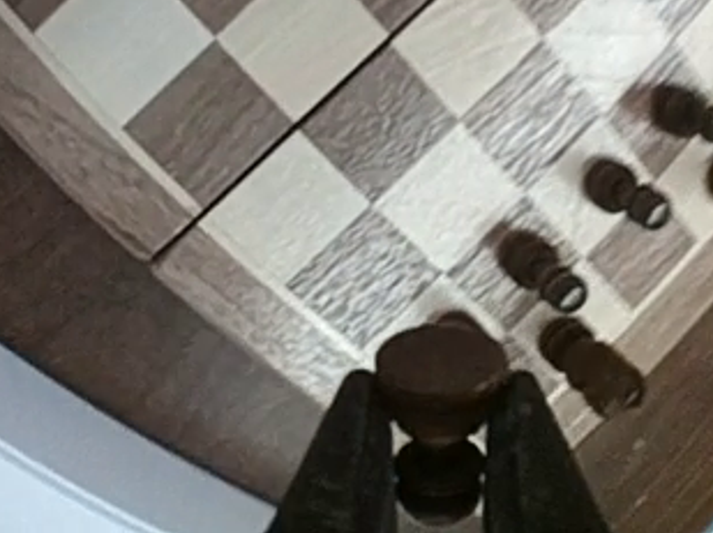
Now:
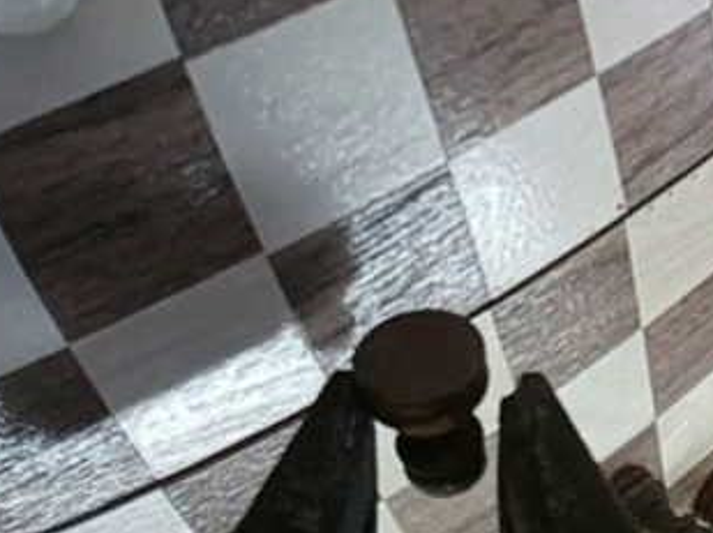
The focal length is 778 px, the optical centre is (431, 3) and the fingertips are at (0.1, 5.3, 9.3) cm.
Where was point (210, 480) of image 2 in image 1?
[331, 117]
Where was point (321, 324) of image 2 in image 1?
out of view
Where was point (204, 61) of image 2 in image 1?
out of view
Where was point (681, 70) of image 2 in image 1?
out of view
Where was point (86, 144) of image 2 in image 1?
out of view
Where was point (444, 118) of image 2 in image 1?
out of view
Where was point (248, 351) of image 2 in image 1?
[325, 17]
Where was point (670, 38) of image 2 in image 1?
out of view
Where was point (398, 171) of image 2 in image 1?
out of view
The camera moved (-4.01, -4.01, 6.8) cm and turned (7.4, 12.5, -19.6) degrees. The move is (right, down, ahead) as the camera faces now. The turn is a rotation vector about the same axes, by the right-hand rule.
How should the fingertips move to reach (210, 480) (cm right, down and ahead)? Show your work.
Same point in image 1: (331, 117)
Lens distortion: too large to triangulate
Depth by eye: about 10.1 cm
Right of the camera: about -3.4 cm
Down from the camera: about 7.3 cm
Offset = (right, down, depth) - fingertips = (-3.4, 7.3, 10.1) - (0.1, 5.3, 9.3) = (-3.5, 2.0, 0.8) cm
Would the fingertips close on that exact spot? no
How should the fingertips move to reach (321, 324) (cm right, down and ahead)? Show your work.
Same point in image 1: out of view, so can't triangulate
Depth by eye: about 10.8 cm
Right of the camera: about -1.6 cm
Down from the camera: about 4.7 cm
Offset = (right, down, depth) - fingertips = (-1.6, 4.7, 10.8) - (0.1, 5.3, 9.3) = (-1.7, -0.6, 1.5) cm
Would the fingertips close on that exact spot? no
